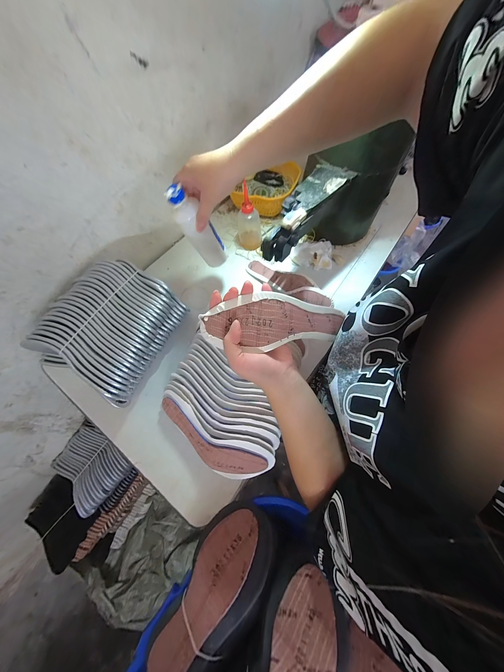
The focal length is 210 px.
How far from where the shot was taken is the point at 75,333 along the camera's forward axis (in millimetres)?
362

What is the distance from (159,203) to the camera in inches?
20.94

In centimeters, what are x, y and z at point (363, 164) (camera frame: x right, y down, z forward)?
(22.6, -34.9, 43.1)

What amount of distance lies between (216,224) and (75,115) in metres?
0.35

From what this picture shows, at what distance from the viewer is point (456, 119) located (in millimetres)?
187

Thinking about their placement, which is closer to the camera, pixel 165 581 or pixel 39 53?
pixel 39 53

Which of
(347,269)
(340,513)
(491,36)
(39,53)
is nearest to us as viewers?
(491,36)

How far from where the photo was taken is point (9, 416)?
484 millimetres

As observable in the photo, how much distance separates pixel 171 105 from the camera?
0.44m

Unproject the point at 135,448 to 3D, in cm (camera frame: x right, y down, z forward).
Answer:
(-21.7, 20.9, 39.4)

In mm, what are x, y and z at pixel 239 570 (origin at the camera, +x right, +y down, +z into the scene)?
(-18, 331, 299)

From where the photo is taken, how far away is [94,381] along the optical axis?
341 millimetres

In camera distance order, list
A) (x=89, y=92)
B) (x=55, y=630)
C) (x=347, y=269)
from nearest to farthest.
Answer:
(x=89, y=92), (x=347, y=269), (x=55, y=630)

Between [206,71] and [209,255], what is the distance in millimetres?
406

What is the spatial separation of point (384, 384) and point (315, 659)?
341 millimetres

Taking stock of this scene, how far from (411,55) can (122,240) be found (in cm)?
54.7

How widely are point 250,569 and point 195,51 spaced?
917mm

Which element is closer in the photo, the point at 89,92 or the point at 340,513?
the point at 340,513

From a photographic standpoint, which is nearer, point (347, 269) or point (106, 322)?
point (106, 322)

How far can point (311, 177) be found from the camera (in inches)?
17.77

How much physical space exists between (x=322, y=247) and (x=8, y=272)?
0.67 m

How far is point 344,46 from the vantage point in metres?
0.22

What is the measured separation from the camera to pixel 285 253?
44.3 cm
